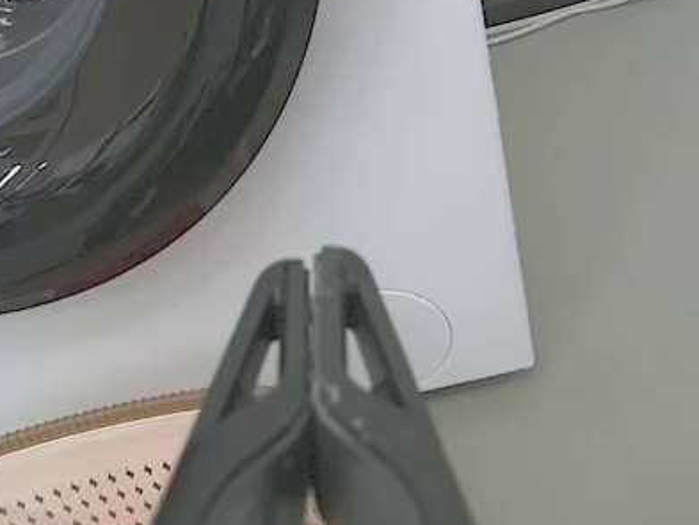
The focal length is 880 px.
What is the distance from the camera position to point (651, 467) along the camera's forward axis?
0.579 meters

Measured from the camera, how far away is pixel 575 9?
0.937m

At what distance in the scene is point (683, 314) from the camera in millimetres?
649

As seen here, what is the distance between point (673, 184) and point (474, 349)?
232mm

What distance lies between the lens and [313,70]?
47.4 cm

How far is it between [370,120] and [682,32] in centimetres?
50.5

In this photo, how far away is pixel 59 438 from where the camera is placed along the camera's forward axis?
0.557 m

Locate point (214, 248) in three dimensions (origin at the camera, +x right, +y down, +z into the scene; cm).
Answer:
(-8.3, -0.8, 55.0)

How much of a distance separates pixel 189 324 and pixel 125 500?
11.7 cm

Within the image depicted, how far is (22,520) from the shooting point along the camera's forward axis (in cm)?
58.6

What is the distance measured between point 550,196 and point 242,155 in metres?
0.372

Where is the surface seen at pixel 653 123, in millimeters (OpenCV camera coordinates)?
(270, -123, 787)

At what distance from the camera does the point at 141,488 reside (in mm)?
578

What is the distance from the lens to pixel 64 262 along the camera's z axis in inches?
19.51

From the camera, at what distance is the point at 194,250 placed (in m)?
0.548

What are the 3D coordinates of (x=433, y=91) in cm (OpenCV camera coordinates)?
(4.8, -9.6, 49.5)
